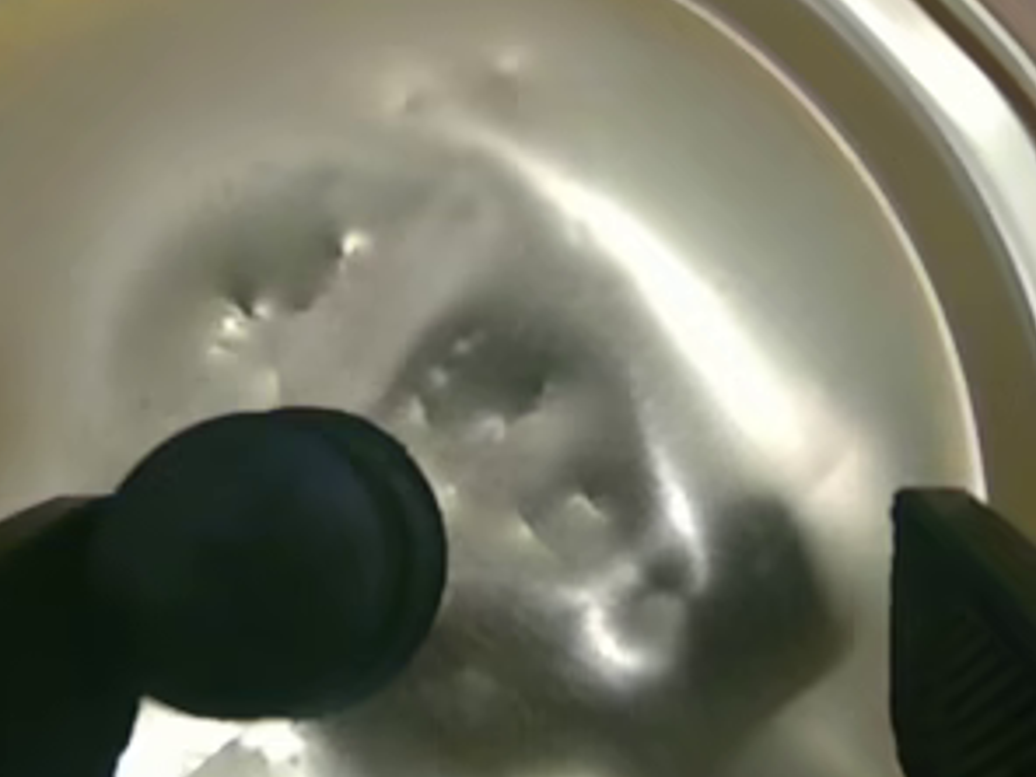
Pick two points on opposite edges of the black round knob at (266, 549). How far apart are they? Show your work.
Actual size: about 2.4 cm
Edge pixels: (206, 424), (342, 705)
Apparent size = sqrt((342 - 206)^2 + (705 - 424)^2) = 312 px
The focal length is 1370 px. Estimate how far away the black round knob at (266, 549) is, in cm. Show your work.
Distance from the camera = focal length * actual size / apparent size = 1370 * 2.4 / 312 = 10.5 cm
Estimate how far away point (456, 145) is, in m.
0.138
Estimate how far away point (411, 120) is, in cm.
13.8
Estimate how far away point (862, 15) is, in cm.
14.1
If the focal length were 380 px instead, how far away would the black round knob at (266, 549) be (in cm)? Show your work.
Distance from the camera = focal length * actual size / apparent size = 380 * 2.4 / 312 = 2.9 cm
